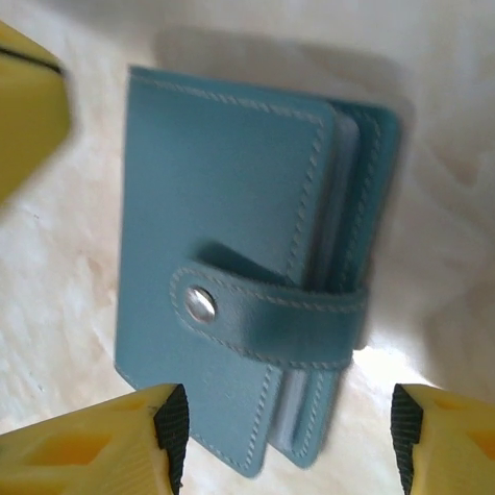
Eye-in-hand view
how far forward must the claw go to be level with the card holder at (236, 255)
0.020 m.
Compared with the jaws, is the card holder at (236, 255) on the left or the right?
Left.
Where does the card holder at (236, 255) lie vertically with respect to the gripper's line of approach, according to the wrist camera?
0.028 m up.
